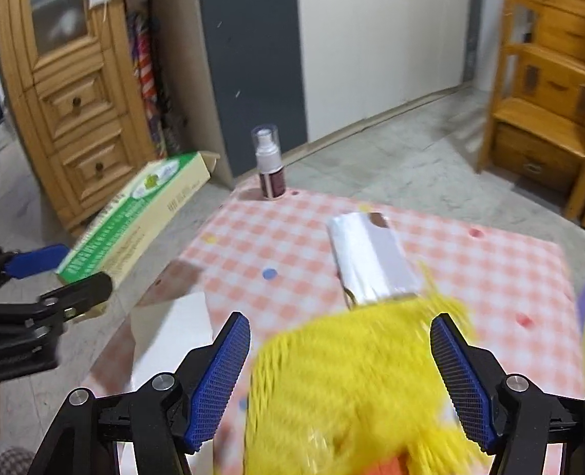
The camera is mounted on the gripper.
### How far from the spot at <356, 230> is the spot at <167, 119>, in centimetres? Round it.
118 cm.

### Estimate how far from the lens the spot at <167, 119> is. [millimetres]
1222 mm.

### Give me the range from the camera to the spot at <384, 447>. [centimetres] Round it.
14 cm.

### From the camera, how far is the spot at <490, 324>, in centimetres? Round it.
24 cm.

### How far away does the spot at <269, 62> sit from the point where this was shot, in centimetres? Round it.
99 cm.

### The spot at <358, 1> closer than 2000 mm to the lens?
Yep.

